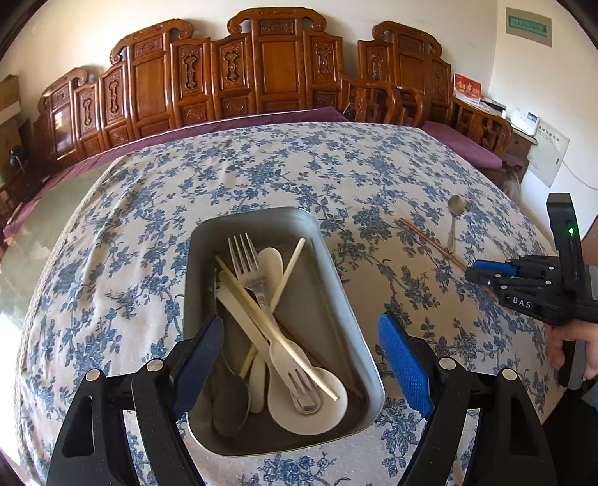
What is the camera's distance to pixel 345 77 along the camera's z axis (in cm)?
100.9

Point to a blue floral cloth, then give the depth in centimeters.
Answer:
[263, 170], 41.3 centimeters

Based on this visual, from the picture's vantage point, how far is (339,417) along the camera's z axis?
12.6 cm

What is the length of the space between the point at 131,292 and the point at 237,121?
1.02m

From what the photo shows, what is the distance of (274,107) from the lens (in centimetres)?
112.1

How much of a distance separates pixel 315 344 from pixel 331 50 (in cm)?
140.6

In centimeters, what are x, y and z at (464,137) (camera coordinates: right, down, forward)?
(95.1, -62.2, 104.2)

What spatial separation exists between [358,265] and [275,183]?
198 millimetres

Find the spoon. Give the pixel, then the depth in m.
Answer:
(454, 222), 0.324 m

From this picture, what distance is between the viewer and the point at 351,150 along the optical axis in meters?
0.49

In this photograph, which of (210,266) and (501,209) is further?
(501,209)

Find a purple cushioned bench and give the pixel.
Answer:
(458,140)

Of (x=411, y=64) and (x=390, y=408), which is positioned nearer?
(x=390, y=408)

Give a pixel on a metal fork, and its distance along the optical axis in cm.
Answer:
(247, 268), 23.2 cm

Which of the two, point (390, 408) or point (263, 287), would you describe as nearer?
point (390, 408)

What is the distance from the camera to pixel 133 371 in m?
0.16

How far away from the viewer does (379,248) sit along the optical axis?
0.919 feet

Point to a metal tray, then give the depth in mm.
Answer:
(333, 283), 196 mm

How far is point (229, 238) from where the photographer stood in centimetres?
23.6

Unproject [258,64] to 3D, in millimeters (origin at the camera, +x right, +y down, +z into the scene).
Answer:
(-211, -931, 983)

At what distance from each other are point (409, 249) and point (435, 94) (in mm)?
1529

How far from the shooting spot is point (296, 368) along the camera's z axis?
15.2 centimetres
